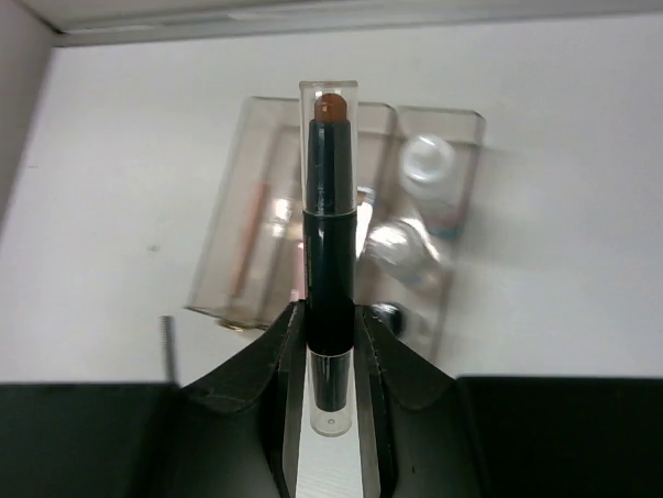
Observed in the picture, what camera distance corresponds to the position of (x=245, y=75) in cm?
53.4

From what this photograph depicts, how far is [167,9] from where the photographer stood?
602 mm

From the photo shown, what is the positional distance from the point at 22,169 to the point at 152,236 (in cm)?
28.6

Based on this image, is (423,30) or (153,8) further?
(153,8)

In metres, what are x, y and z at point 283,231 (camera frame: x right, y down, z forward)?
(-0.052, -0.019, 0.470)

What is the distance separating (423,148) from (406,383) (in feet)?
0.756

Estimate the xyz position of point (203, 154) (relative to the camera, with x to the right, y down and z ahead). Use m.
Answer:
(-0.156, -0.116, 0.529)

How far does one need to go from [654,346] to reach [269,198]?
1.245 feet

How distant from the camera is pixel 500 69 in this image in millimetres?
429

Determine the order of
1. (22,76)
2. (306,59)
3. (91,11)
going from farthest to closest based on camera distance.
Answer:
(22,76) → (91,11) → (306,59)

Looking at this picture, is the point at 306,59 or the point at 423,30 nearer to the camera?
the point at 423,30

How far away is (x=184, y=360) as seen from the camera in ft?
1.566

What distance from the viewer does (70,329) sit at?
54.2 centimetres

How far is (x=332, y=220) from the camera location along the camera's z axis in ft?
0.392

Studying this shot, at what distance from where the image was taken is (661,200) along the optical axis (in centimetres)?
35.9

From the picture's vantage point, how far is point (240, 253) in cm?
48.2

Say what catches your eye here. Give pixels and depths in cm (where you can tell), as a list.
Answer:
- clear three-compartment box (241, 242)
- black lip crayon (331, 210): 11.8 cm

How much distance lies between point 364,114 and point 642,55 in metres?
0.259
